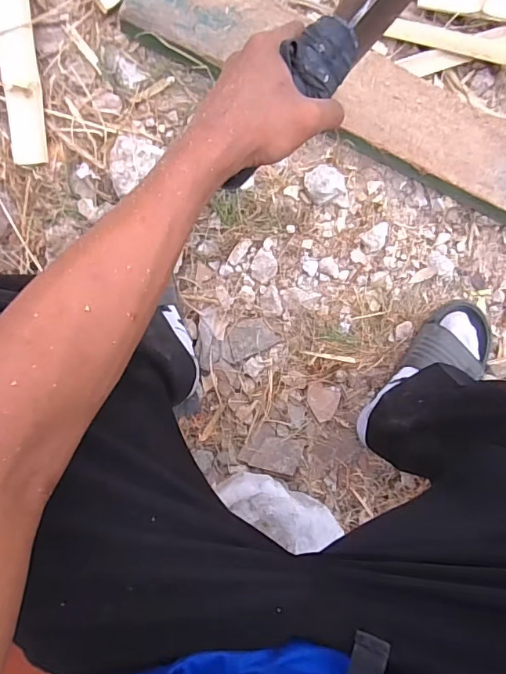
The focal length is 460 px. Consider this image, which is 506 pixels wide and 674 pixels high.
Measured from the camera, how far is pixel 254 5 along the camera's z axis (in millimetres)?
598

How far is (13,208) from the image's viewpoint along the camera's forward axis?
2.177ft

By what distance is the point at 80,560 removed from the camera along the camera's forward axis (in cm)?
30.3

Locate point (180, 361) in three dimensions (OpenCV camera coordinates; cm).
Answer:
(-8.8, 2.9, 57.1)

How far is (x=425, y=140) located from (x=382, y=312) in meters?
0.247

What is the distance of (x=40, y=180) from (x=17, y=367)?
55.6cm

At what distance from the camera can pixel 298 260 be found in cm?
67.9

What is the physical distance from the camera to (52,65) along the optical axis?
2.132 ft

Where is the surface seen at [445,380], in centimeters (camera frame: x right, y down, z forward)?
(25.2, 5.7, 59.4)

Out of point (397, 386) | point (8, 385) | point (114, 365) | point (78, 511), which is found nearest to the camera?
point (8, 385)

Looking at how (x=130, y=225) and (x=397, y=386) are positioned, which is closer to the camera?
(x=130, y=225)

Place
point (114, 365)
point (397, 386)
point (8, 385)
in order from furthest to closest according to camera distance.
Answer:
point (397, 386) > point (114, 365) > point (8, 385)

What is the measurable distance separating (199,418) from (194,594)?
0.403 m

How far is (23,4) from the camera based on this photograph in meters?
0.631

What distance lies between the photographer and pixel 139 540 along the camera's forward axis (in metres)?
0.321

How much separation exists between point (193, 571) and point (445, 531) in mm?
208

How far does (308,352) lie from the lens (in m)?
0.691

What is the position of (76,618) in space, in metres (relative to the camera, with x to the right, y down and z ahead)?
(-0.116, 0.186, 0.313)

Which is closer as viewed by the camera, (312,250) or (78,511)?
(78,511)

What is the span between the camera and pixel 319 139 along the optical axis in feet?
2.160

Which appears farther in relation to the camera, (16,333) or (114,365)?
(114,365)

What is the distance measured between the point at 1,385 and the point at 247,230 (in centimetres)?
51.3

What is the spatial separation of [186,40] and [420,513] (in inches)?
24.75
